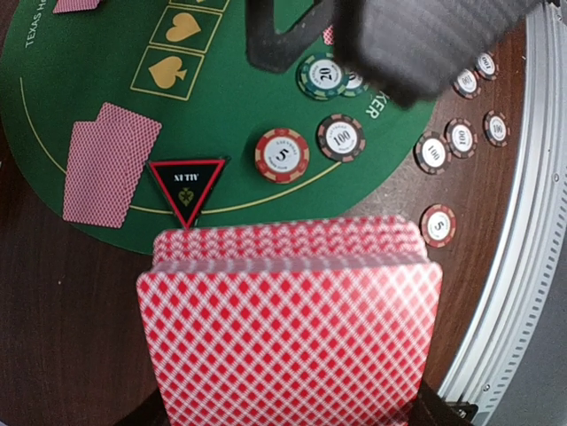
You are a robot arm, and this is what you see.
Input: which of the spot at (190, 277) and the spot at (183, 67) does the camera see from farther away
Format: JSON
Output: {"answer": "spot at (183, 67)"}
Input: Which is nearer to the camera, would you say: the spot at (71, 318) or the spot at (513, 293)? Format: JSON
Output: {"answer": "spot at (71, 318)"}
Input: I'd like to know the distance between the spot at (513, 293) and the spot at (168, 205). Answer in centimetres. Format: JSON
Output: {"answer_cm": 37.1}
Input: What depth would a depth sensor at the camera report for the spot at (322, 202), in centimetres? Format: JSON
Output: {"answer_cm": 23.9}
Input: What distance separates the spot at (322, 202) from the spot at (190, 277), in centimetres? Format: JSON
Output: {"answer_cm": 19.3}
